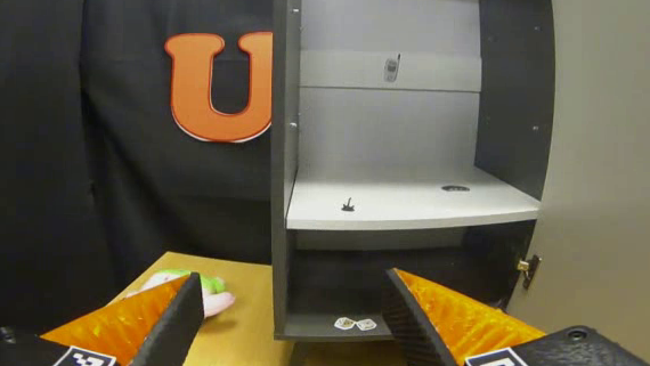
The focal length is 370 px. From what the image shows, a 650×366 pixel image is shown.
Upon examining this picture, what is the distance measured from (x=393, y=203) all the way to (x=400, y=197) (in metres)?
0.03

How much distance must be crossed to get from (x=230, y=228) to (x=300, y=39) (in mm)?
581

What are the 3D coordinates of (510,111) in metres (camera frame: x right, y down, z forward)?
(0.303, -0.119, 0.528)

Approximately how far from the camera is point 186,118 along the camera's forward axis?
0.84 meters

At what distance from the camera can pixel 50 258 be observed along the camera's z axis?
0.77 m

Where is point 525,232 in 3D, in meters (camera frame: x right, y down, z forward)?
(0.289, 0.093, 0.474)

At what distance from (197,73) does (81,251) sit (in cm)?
67.0

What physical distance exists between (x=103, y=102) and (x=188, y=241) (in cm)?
48.8

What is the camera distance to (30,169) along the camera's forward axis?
27.23 inches

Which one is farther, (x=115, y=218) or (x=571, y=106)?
(x=115, y=218)

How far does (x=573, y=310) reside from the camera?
337mm

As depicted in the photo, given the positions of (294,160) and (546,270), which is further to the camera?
(294,160)

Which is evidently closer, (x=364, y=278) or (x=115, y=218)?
(x=364, y=278)

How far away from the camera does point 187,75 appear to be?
32.16 inches

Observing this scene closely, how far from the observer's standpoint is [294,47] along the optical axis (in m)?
0.44

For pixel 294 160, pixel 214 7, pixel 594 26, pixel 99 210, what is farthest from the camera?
pixel 99 210

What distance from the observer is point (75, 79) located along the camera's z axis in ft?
2.50

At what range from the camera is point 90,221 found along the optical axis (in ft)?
2.92

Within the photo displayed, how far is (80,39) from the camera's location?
74.0 cm

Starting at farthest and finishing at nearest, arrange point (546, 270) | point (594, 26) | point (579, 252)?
point (546, 270)
point (579, 252)
point (594, 26)

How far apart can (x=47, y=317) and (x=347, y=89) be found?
3.484 ft

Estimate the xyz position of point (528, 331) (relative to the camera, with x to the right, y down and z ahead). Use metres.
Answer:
(0.065, 0.058, 0.097)

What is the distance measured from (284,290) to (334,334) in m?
0.11
